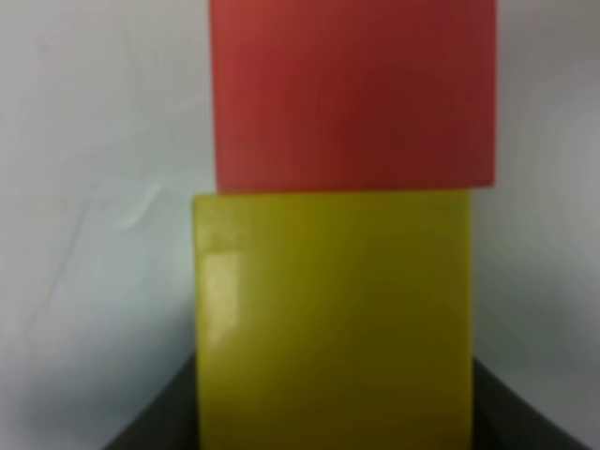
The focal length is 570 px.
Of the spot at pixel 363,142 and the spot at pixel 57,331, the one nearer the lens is the spot at pixel 363,142.
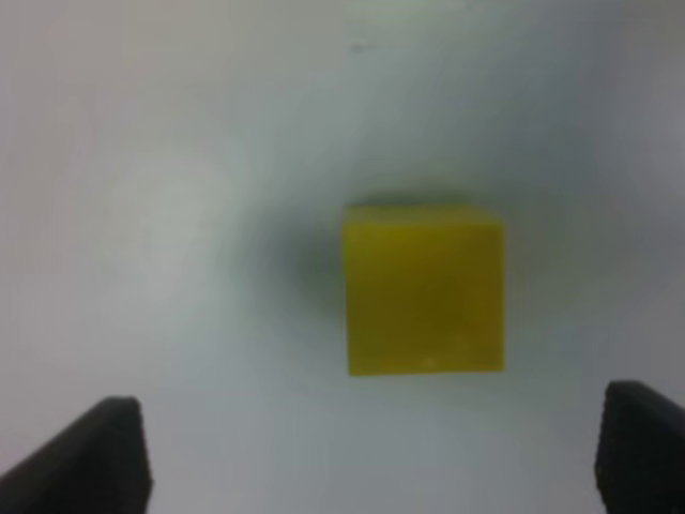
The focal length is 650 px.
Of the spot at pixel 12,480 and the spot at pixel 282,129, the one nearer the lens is the spot at pixel 12,480.
